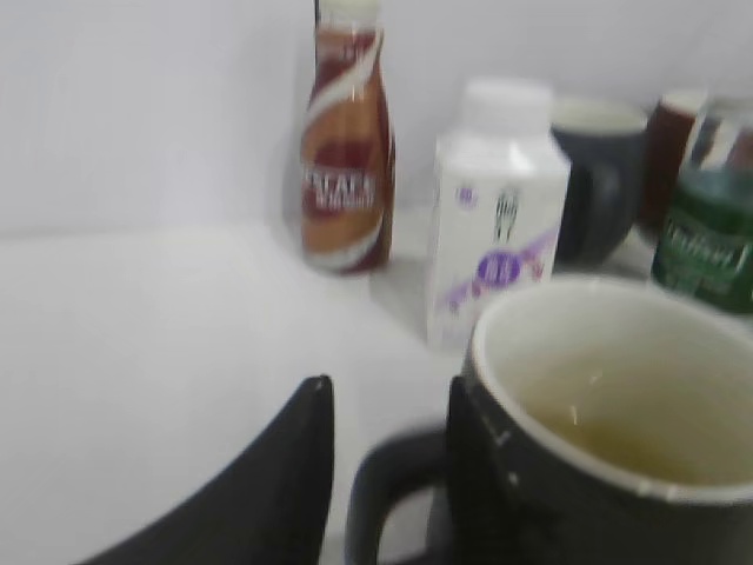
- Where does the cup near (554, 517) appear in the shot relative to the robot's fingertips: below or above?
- Below
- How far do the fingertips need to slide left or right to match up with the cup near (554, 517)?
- Right: 1.9 centimeters
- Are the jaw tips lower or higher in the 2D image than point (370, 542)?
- Higher
